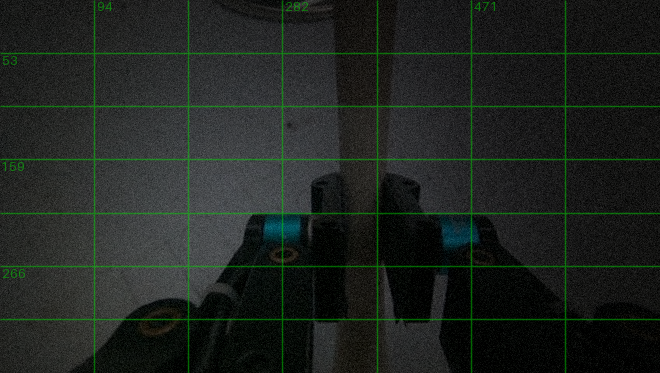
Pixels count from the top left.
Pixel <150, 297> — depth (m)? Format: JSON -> {"estimate_m": 0.133}
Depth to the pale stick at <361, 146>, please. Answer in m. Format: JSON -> {"estimate_m": 0.088}
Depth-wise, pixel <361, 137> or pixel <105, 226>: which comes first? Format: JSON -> {"estimate": "pixel <361, 137>"}
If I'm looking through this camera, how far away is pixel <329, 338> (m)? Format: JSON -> {"estimate_m": 0.113}
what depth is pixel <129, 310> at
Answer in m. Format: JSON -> {"estimate_m": 0.130}
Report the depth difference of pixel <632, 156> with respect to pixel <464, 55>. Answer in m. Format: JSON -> {"estimate_m": -0.035}
